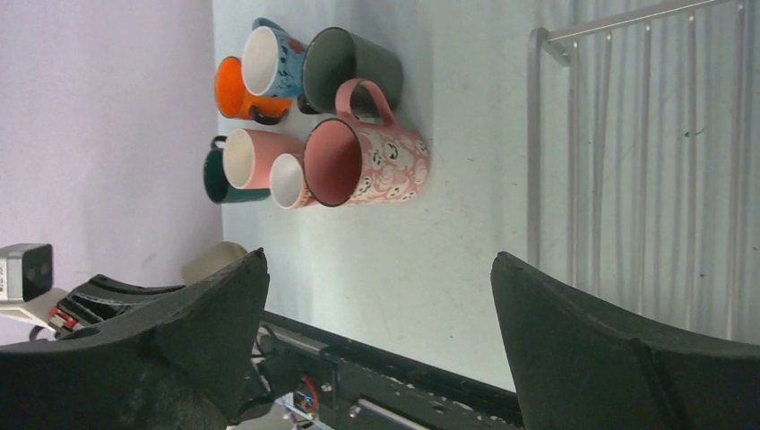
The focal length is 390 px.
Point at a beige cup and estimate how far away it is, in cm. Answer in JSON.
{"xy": [225, 253], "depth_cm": 39.1}
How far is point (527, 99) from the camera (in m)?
0.37
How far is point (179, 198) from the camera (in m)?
0.78
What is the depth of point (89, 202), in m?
0.67
